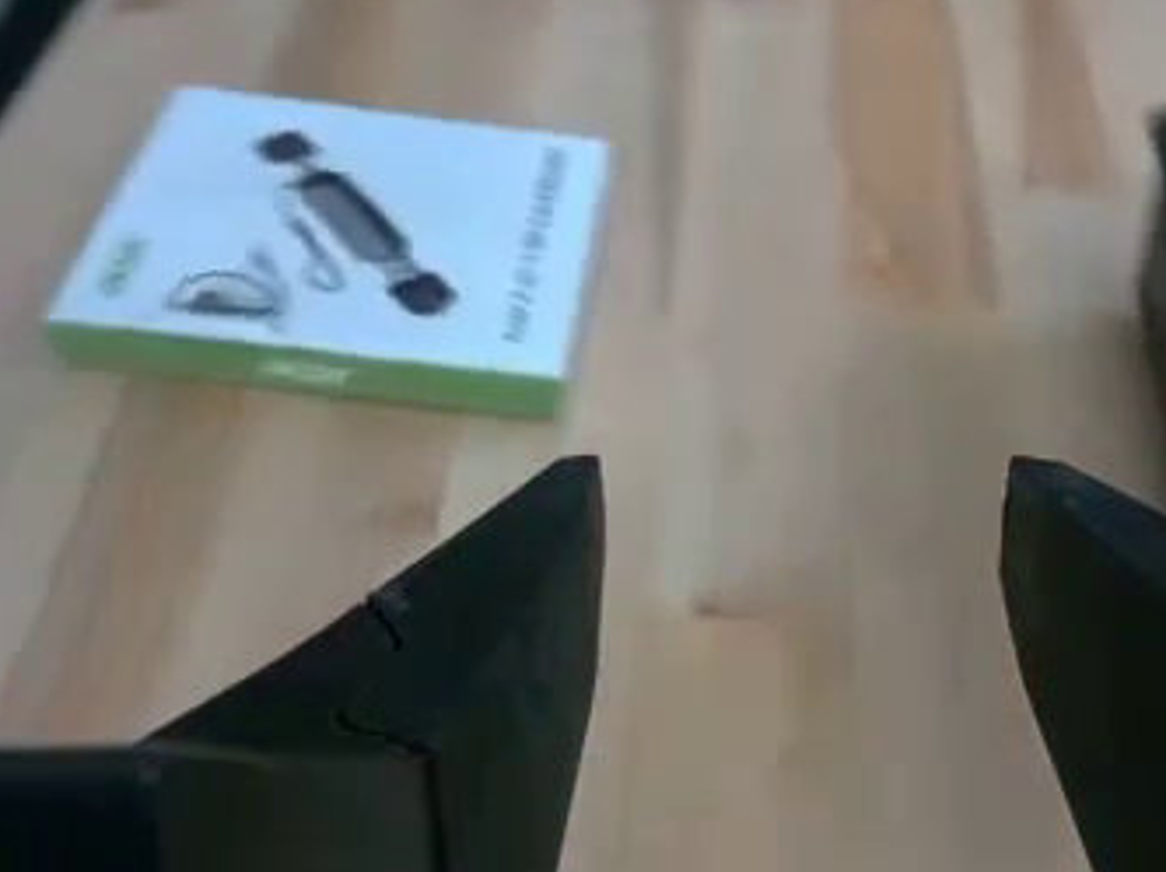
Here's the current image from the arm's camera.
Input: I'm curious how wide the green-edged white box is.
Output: Around 11.6 cm.
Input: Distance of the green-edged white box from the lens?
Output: Around 27.0 cm.
